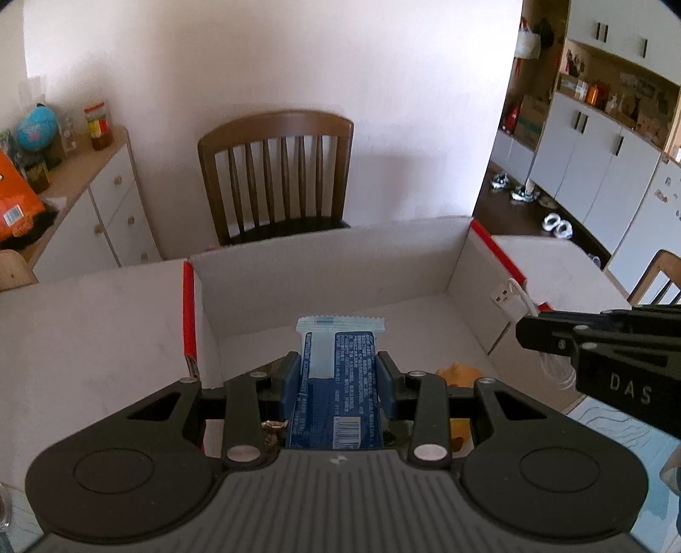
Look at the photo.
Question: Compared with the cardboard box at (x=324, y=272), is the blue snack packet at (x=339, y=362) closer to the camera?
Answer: yes

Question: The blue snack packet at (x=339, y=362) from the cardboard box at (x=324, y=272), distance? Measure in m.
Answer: Approximately 0.150 m.

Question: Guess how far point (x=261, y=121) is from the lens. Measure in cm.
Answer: 77.4 cm, roughly.

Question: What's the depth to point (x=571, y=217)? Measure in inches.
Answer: Maybe 72.8 in.

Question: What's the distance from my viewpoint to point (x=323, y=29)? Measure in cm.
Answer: Approximately 66.7 cm.

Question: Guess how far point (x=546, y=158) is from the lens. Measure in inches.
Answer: Point (x=546, y=158) sits about 74.0 in away.

